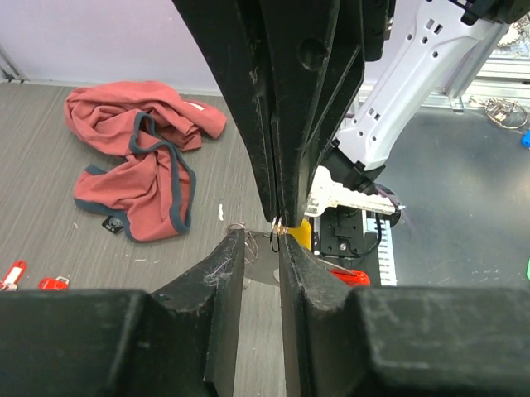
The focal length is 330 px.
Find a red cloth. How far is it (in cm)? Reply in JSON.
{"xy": [138, 192], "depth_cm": 54.5}
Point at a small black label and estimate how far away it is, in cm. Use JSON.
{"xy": [111, 223], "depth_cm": 54.1}
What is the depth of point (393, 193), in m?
0.574
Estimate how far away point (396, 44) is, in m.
0.629
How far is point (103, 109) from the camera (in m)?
0.584
